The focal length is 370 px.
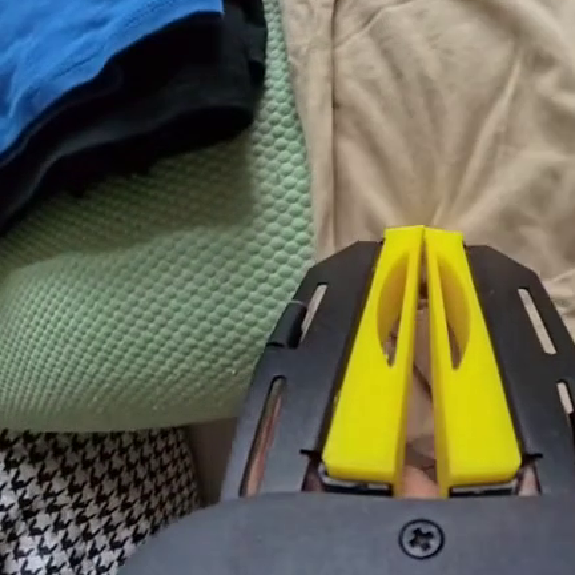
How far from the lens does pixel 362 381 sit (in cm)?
7.8

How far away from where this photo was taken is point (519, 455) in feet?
0.186

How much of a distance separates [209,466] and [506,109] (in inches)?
30.92

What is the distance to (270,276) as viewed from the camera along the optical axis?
194mm

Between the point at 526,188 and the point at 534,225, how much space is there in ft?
0.059

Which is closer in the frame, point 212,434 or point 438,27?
point 438,27

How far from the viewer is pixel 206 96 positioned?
157 millimetres

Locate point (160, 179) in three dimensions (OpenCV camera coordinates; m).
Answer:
(-0.075, -0.058, 0.210)

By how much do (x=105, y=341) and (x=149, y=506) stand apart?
446 mm

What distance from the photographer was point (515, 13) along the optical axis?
130 mm

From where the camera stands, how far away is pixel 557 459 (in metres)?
0.052

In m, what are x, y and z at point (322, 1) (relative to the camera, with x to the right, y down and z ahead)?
(0.007, -0.150, 0.166)

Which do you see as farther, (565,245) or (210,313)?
(210,313)

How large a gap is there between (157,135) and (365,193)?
0.343 ft

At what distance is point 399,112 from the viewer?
15.8 cm

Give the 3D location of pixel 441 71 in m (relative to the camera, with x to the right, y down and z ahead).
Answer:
(0.067, -0.104, 0.148)

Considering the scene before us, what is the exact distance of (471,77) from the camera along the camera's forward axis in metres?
0.143

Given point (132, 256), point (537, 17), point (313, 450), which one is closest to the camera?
point (313, 450)

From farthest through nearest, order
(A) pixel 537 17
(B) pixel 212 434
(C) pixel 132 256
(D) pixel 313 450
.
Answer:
(B) pixel 212 434
(C) pixel 132 256
(A) pixel 537 17
(D) pixel 313 450

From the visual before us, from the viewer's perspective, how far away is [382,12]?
15.7cm

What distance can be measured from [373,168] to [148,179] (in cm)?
13.0

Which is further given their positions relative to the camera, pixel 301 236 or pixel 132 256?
pixel 132 256

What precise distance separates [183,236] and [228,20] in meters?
0.112
